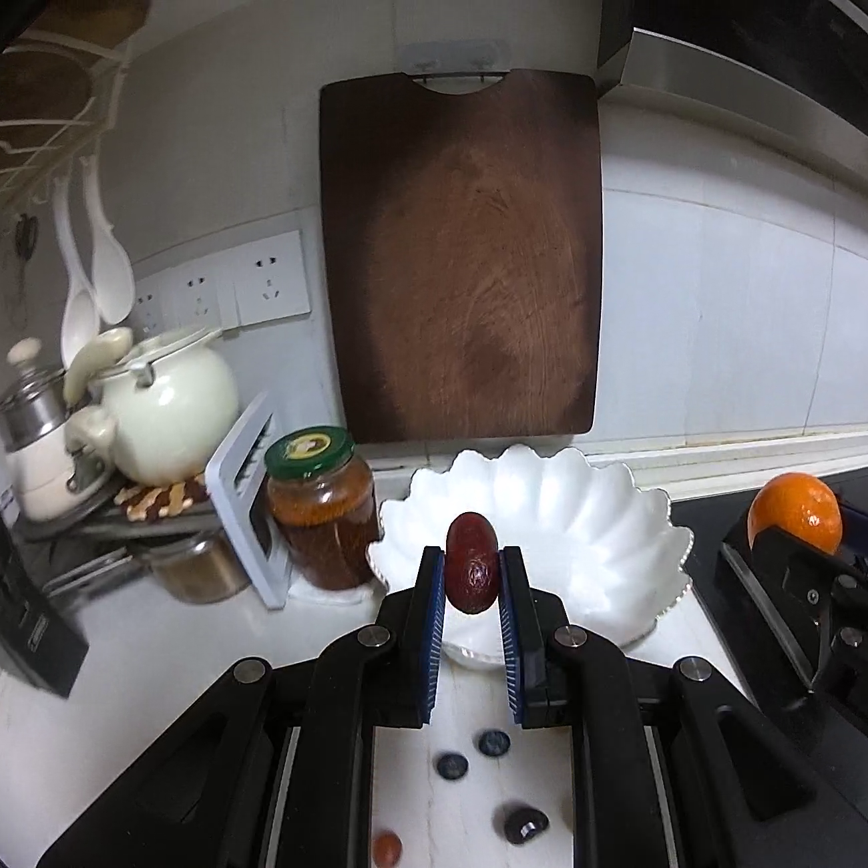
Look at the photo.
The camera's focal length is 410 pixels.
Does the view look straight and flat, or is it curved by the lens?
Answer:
It is curved by a wide-angle lens, so straight lines such as the tile joints look bent.
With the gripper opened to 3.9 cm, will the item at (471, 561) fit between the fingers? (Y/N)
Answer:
Y
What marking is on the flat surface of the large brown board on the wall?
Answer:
Wood grain lines
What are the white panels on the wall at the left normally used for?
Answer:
They are electrical outlets, used for plugging in appliances.
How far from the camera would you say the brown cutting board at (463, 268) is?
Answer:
approximately 35.6 cm
